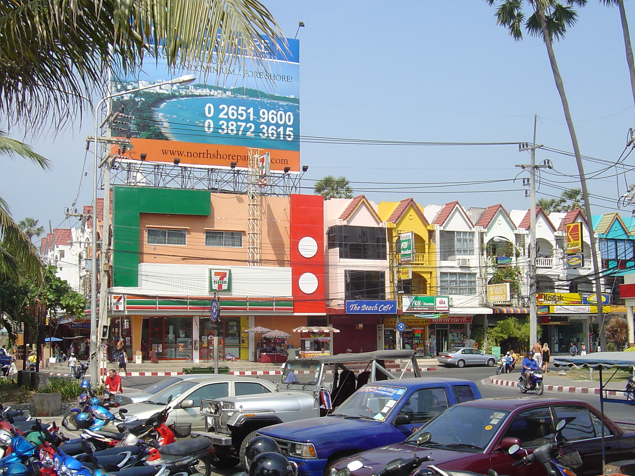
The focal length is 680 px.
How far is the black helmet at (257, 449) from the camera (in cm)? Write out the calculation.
Endpoints: (246, 465), (279, 448)
Physical size ≈ 33.0 cm
Size in pixels = √((279 - 246)² + (465 - 448)²) = 37 px
Depth = focal length × physical size / size in pixels = 680 × 33.0 / 37 = 606.5 cm
